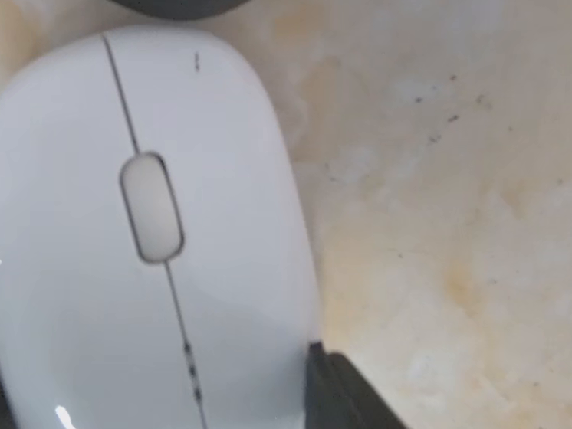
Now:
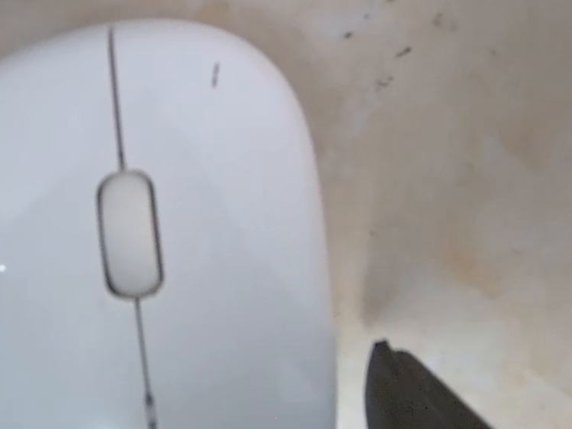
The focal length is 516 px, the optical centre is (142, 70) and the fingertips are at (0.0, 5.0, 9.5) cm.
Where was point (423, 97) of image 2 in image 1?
[458, 154]
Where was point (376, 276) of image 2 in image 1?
[396, 291]
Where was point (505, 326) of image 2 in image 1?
[474, 340]
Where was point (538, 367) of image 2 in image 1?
[490, 374]
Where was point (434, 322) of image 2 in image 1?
[426, 332]
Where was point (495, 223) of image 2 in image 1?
[485, 257]
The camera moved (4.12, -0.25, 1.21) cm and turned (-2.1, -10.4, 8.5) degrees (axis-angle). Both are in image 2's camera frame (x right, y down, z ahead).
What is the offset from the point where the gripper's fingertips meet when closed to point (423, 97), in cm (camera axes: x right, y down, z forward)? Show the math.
In image 1: (458, 154)
Lens distortion: small
With the camera's turn undone = (458, 154) rotated by (2.1, 10.4, -8.5) degrees = (612, 84)
Disparity in x = 612 − 423 = 189 px
Pixels from centre = 612 − 142 = 470 px
Depth = (focal length × move right − pixels from centre × move ahead) / disparity = (516 × 4.12 − 470 × 1.21) / 189 = (2125.92 − 568.7) / 189 = 1557.22 / 189 = 8.2 cm
Right of the camera = (x − centre x) × depth / focal length = (423 − 142) × 8.2 / 516 = 4.5 cm
Down from the camera = (y − centre y) × depth / focal length = (97 − 70) × 8.2 / 516 = 0.4 cm
From the fingertips = (right, down, depth) − fingertips = (4.5, 0.4, 8.2) − (0.0, 5.0, 9.5) = (4.5, -4.6, -1.3) cm
Between the fingers? no
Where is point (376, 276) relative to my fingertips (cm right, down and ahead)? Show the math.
In image 1: (396, 291)
Lens distortion: small
With the camera's turn undone = (396, 291) rotated by (2.1, 10.4, -8.5) degrees = (554, 243)
Disparity in x = 554 − 376 = 178 px
Pixels from centre = 554 − 142 = 412 px
Depth = (focal length × move right − pixels from centre × move ahead) / disparity = (516 × 4.12 − 412 × 1.21) / 178 = (2125.92 − 498.52) / 178 = 1627.4 / 178 = 9.1 cm
Right of the camera ≈ 4.1 cm
Down from the camera ≈ 3.4 cm
From the fingertips = (right, down, depth) − fingertips = (4.1, 3.4, 9.1) − (0.0, 5.0, 9.5) = (4.1, -1.6, -0.4) cm
Between the fingers? maybe
